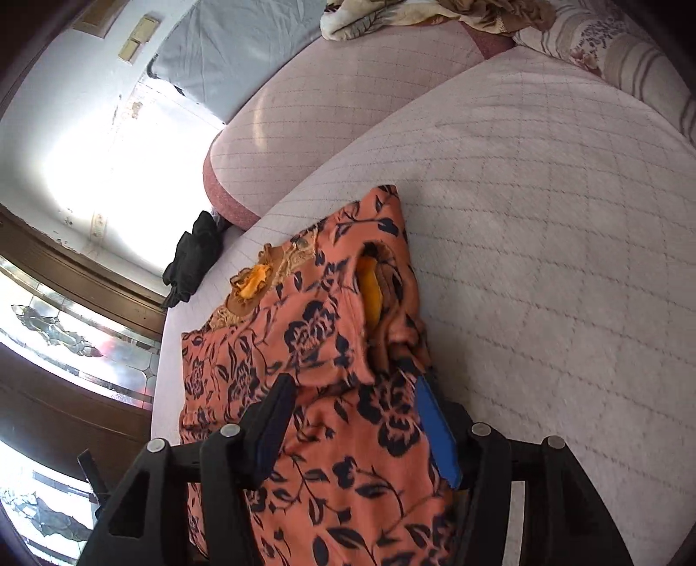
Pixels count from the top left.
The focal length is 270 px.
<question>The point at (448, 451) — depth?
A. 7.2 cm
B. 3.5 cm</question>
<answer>A.</answer>
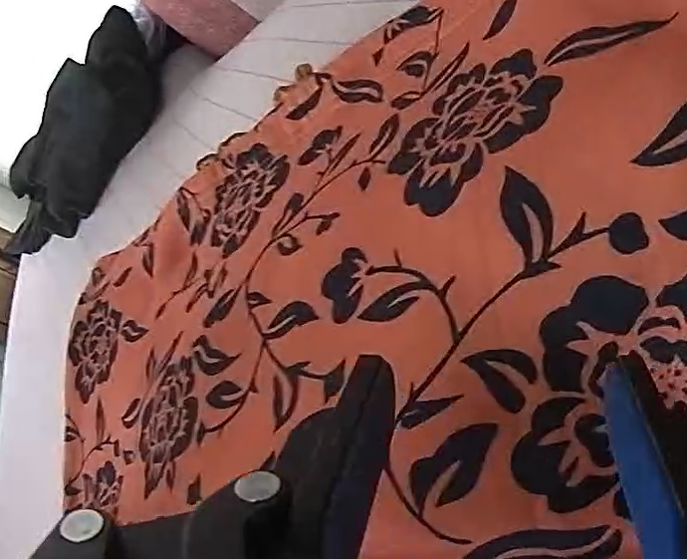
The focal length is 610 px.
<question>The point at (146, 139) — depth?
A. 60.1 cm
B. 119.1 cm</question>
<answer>A.</answer>
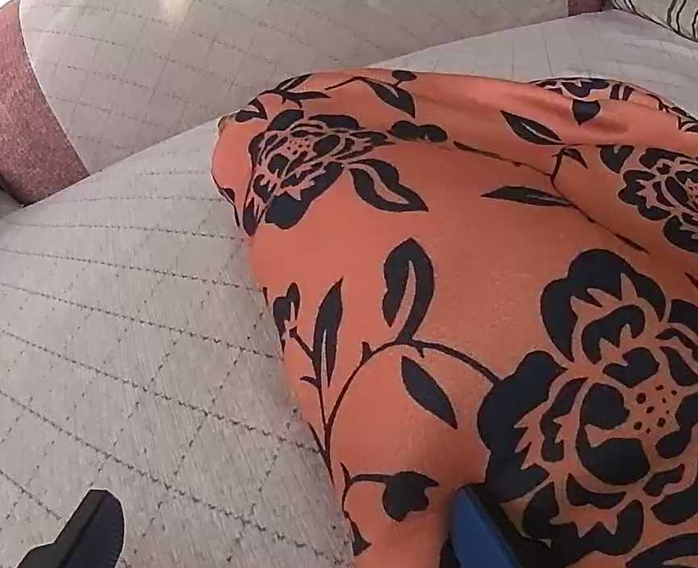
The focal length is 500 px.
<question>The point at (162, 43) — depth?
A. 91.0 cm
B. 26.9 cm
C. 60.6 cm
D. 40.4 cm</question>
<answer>D.</answer>
